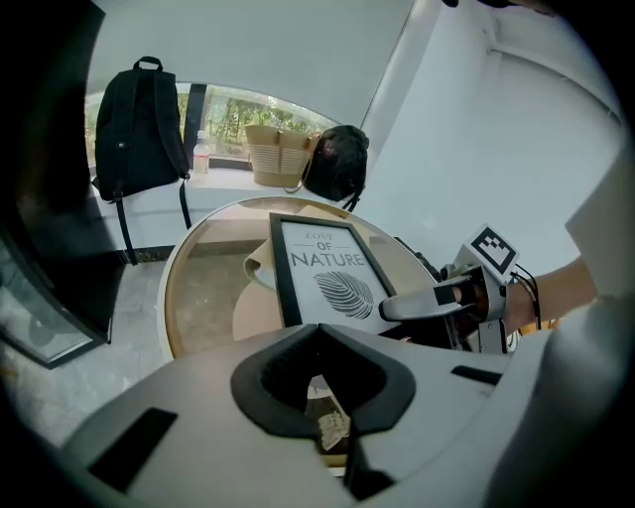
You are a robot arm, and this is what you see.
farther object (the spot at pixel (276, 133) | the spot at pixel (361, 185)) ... The spot at pixel (361, 185)
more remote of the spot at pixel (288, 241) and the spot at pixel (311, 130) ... The spot at pixel (311, 130)
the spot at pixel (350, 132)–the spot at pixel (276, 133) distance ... 0.367 m
